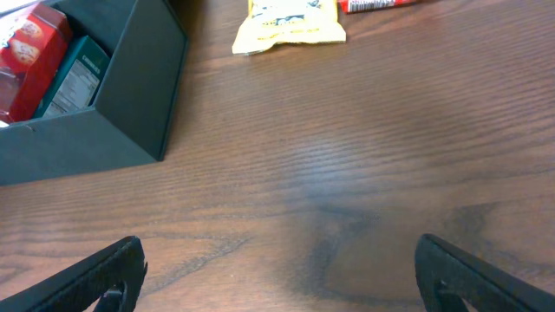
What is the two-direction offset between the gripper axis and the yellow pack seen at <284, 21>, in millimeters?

The gripper should go 7 mm right and 76 mm up.

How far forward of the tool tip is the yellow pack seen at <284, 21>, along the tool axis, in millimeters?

Around 234 mm forward.

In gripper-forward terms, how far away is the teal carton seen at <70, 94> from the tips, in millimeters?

Approximately 223 mm.

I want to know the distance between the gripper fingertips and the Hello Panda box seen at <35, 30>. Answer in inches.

roughly 13.4 in

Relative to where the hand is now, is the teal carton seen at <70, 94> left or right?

Left, I think.

